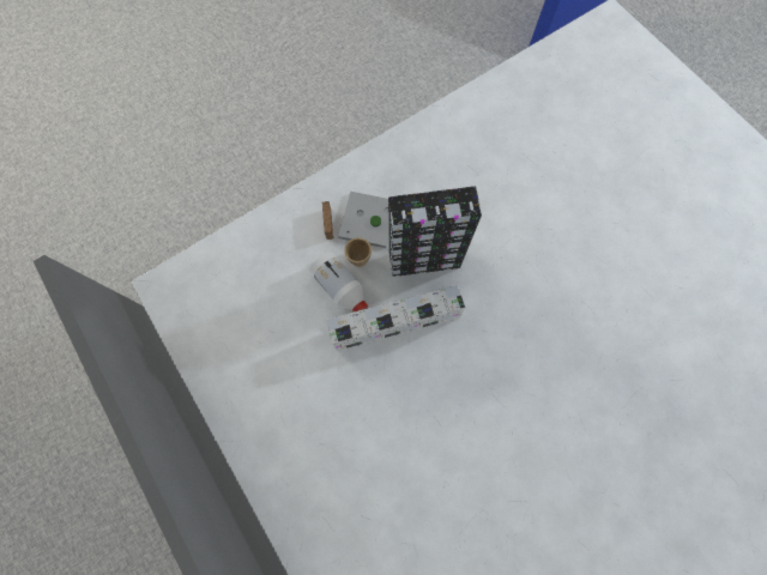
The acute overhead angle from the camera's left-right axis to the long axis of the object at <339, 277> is 50 deg.
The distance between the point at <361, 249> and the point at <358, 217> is 7.1 centimetres.
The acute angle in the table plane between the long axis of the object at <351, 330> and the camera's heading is 78 deg.
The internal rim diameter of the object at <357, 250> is 4.5 centimetres.
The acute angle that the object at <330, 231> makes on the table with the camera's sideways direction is 84 deg.
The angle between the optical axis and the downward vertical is 17 deg.
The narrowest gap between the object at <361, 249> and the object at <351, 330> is 10.0 centimetres.
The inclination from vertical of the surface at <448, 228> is 0 deg.
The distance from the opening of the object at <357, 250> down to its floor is 4.8 centimetres.
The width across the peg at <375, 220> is 2.3 centimetres.
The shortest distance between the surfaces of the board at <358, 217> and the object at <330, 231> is 1.0 centimetres.
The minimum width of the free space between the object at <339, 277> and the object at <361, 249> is 1.3 centimetres.
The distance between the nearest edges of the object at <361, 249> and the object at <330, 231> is 4.5 centimetres.
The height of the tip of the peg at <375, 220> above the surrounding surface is 0.7 centimetres.
